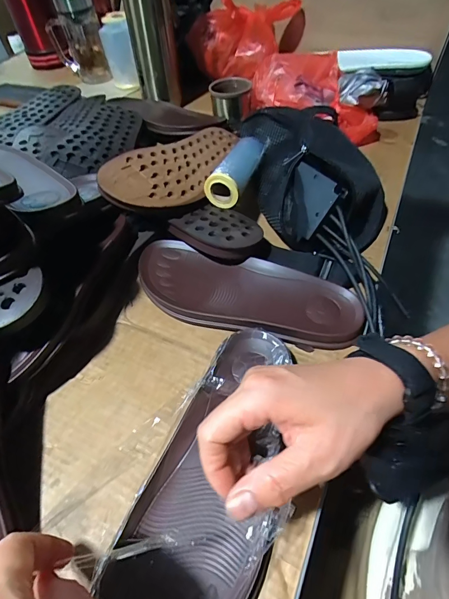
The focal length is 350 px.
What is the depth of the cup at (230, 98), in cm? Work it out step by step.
Endpoints: (230, 77), (230, 125)
Physical span ≈ 8.3 cm
Span in the image = 125 - 77 = 48 px
Distance from the camera = focal length * physical span / span in the image = 350 * 8.3 / 48 = 60.5 cm
